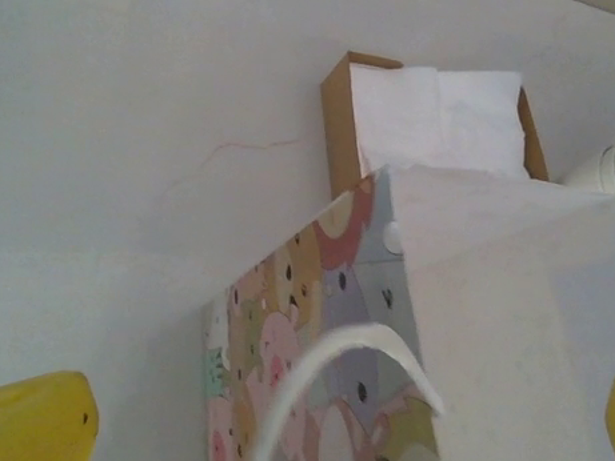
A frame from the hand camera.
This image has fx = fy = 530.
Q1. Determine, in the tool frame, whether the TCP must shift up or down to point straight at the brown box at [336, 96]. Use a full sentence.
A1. For pointing at the brown box at [336, 96], the required vertical shift in the gripper's frame is down.

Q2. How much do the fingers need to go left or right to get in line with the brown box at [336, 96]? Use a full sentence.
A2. The horizontal offset in the image from the tool tip to the brown box at [336, 96] is 9 millimetres to the left.

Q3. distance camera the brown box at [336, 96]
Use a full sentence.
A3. In camera coordinates, the brown box at [336, 96] has a depth of 456 millimetres.

